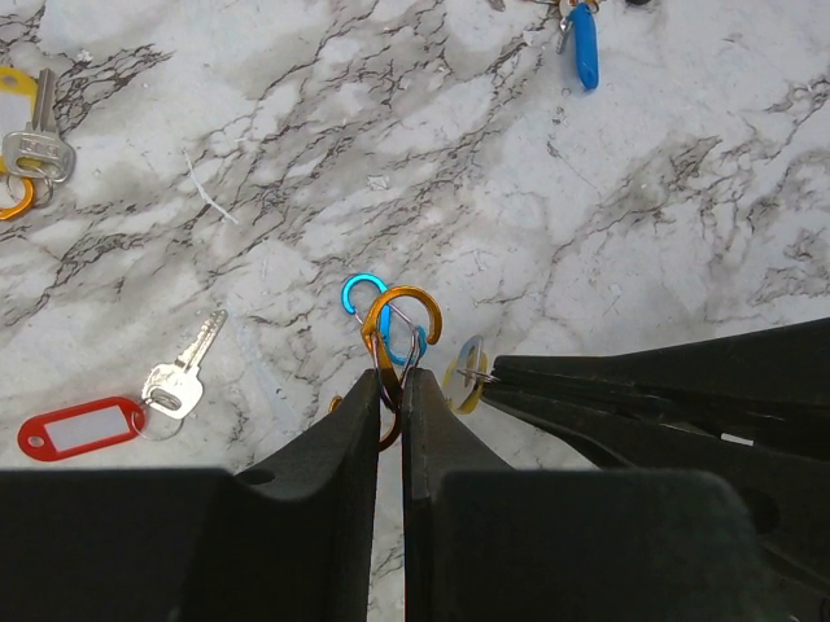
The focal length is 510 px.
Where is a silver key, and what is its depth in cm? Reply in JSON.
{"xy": [174, 389], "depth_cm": 23.0}
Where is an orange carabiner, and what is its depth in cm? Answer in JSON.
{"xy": [7, 213], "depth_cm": 21.9}
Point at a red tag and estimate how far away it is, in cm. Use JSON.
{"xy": [59, 434], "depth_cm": 21.5}
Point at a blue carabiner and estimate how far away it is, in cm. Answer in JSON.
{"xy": [365, 277], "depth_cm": 24.7}
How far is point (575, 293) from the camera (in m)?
0.275
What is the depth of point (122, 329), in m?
0.229
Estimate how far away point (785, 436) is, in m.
0.094
